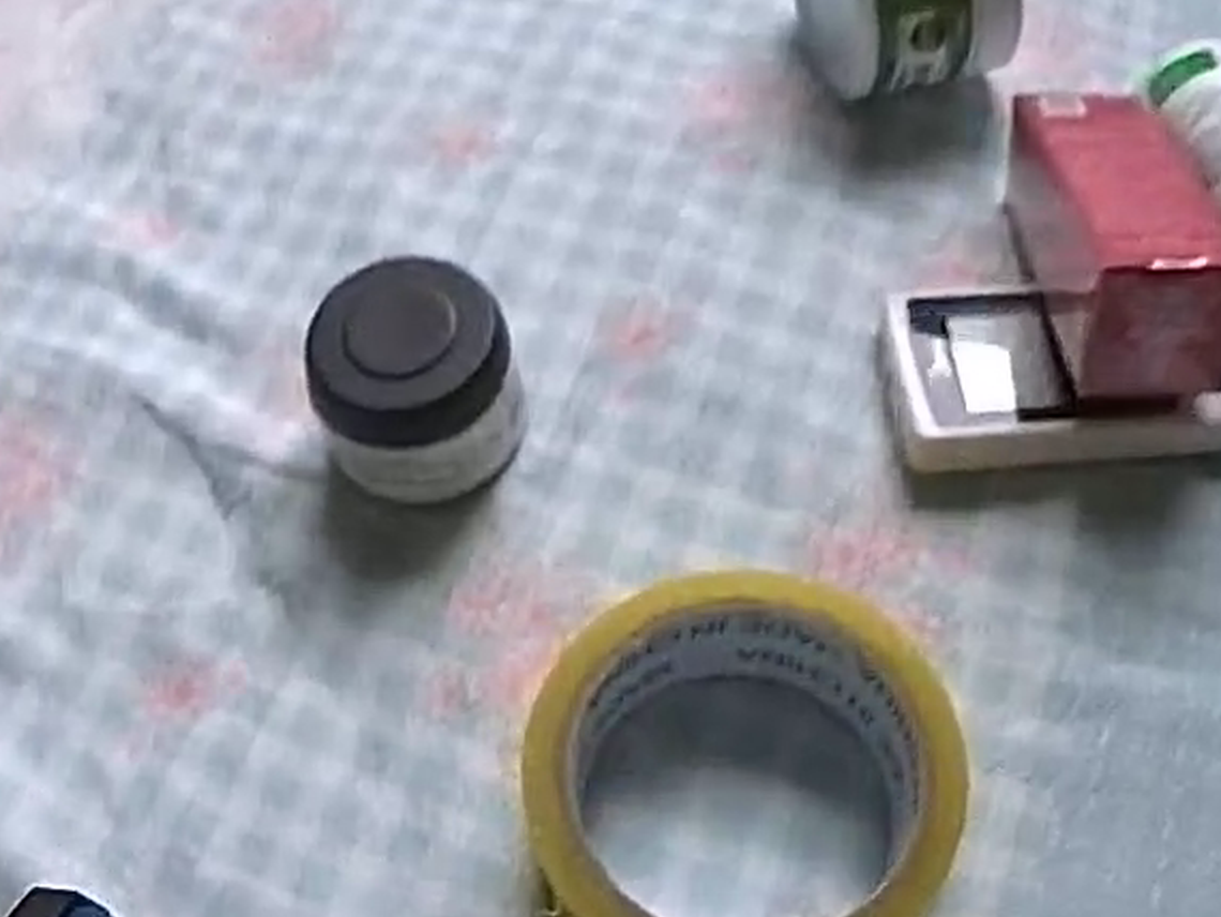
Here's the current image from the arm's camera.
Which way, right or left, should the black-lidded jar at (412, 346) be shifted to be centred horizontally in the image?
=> Right.
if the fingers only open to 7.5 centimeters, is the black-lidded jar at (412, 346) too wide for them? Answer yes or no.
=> No.
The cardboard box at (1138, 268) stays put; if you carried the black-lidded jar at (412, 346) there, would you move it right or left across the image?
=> Right.
